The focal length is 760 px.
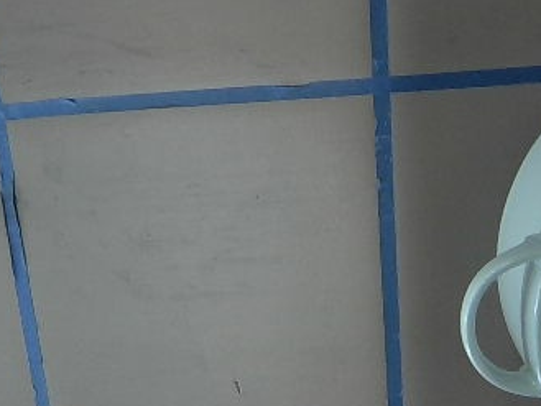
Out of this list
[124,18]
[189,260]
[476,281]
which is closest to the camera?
[476,281]

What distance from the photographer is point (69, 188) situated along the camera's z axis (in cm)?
48.3

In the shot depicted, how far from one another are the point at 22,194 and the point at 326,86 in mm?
207

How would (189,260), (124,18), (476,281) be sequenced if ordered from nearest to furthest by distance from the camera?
(476,281)
(124,18)
(189,260)

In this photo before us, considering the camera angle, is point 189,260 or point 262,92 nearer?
point 262,92

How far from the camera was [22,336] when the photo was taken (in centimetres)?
51.7

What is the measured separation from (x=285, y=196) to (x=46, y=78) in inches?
6.48

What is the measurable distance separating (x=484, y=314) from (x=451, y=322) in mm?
21

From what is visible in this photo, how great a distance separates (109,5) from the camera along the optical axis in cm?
44.7

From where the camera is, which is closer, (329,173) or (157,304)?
(329,173)

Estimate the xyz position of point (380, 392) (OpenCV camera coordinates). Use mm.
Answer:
(71, 122, 501)

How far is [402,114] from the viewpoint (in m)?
0.45

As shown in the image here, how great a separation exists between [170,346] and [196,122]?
0.500ft

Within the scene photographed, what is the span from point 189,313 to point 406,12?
23.3cm

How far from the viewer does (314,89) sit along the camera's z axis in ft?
1.47

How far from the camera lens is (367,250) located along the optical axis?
474mm

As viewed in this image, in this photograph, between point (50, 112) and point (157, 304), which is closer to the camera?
point (50, 112)

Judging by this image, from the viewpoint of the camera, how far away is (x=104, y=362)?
516 millimetres

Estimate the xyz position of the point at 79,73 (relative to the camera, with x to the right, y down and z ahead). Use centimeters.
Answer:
(-11.7, -8.0, 46.1)

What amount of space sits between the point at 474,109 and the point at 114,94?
21.6 centimetres

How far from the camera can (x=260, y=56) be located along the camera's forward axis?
17.58 inches

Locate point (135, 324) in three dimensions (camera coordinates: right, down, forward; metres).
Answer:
(-0.089, 0.080, 0.505)

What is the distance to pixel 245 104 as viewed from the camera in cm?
45.6
